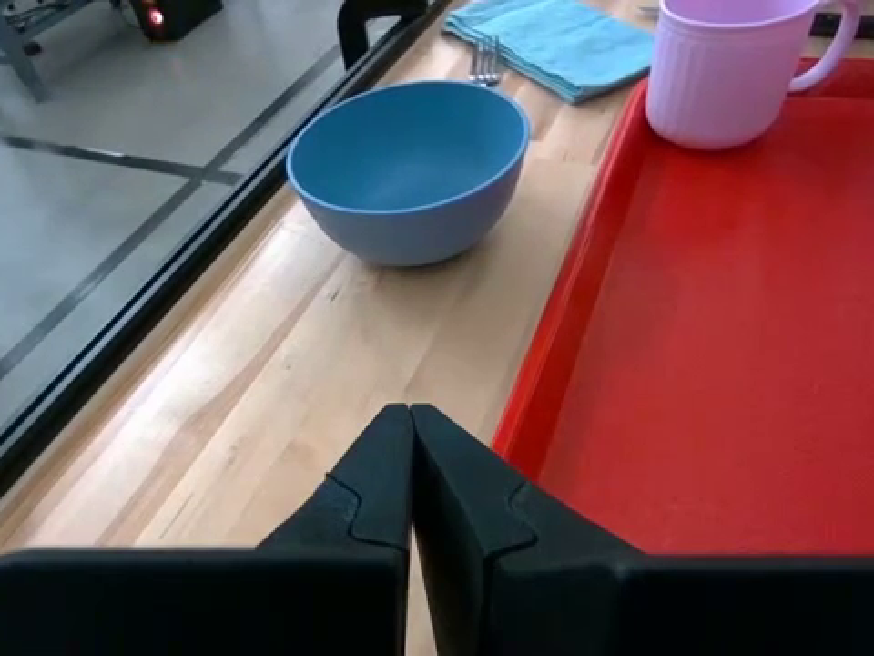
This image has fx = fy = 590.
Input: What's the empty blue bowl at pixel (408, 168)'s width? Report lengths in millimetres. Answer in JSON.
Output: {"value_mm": 142}
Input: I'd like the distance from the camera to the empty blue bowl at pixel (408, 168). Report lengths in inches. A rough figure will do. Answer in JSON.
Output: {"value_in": 17}
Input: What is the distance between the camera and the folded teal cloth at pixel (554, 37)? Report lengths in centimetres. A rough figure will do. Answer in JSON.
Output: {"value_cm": 57}
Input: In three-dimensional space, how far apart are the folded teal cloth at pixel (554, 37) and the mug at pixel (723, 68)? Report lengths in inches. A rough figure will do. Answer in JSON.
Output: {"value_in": 9}
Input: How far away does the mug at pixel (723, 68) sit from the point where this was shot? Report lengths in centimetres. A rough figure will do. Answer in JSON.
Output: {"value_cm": 37}
